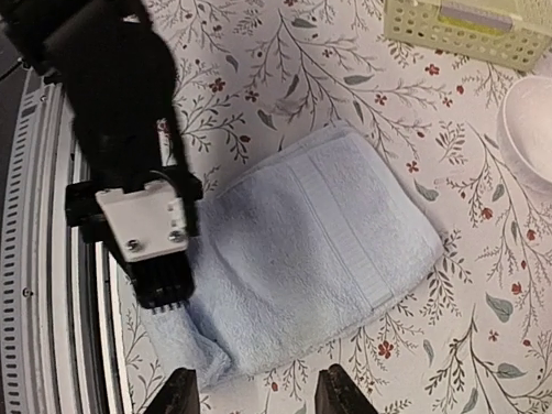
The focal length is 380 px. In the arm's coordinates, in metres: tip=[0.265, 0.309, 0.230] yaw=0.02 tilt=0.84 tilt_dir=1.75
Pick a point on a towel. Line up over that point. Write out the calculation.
Towel: at (312, 244)
Where the gripper would land: (303, 350)
Offset right in the image ≈ 0.012 m
Offset up in the image ≈ 0.092 m
Image right, in the arm's axes = (cos(yaw), sin(yaw)) = (cos(0.02), sin(0.02)) = (1.000, 0.020)
Image up, in the arm's axes = (-sin(yaw), cos(yaw)) = (-0.020, 1.000)
Move = offset right × image right + offset up × image up = 0.012 × (1.000, 0.020) + 0.092 × (-0.020, 1.000) = (0.010, 0.092) m
Goal = tip + move = (0.265, 0.309) + (0.010, 0.092) = (0.275, 0.401) m
Distance to move = √(0.010² + 0.092²) = 0.093 m
Lined up before moving (within 0.02 m)? 0.093 ≥ 0.02, so no
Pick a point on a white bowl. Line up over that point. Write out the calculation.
White bowl: at (550, 138)
Where the gripper would land: (303, 350)
Offset right in the image ≈ 0.269 m
Offset up in the image ≈ 0.169 m
Image right, in the arm's axes = (cos(yaw), sin(yaw)) = (cos(0.02), sin(0.02)) = (1.000, 0.020)
Image up, in the arm's axes = (-sin(yaw), cos(yaw)) = (-0.020, 1.000)
Move = offset right × image right + offset up × image up = 0.269 × (1.000, 0.020) + 0.169 × (-0.020, 1.000) = (0.266, 0.174) m
Goal = tip + move = (0.265, 0.309) + (0.266, 0.174) = (0.531, 0.483) m
Distance to move = √(0.266² + 0.174²) = 0.318 m
Lined up before moving (within 0.02 m)? 0.318 ≥ 0.02, so no
